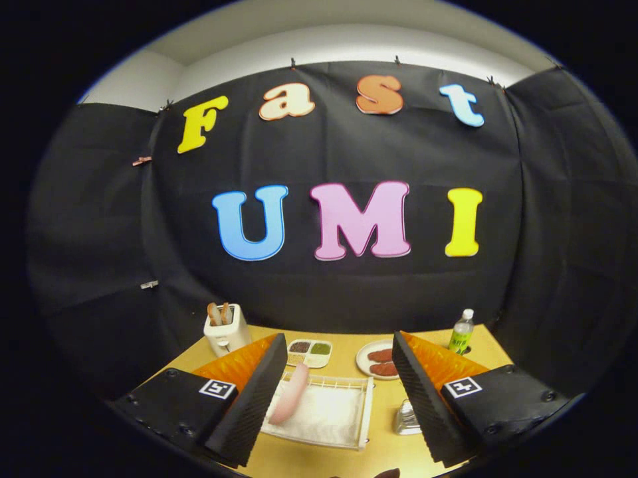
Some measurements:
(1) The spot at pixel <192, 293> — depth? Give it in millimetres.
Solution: roughly 867 mm
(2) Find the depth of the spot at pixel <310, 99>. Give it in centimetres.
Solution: roughly 70.7 cm
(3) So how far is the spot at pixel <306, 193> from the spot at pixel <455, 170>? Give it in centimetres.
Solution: roughly 56.2 cm
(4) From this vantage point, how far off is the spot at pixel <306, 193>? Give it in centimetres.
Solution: roughly 75.1 cm
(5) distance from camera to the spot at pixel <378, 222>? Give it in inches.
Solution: roughly 28.6 in
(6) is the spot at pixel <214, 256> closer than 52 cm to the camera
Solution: no
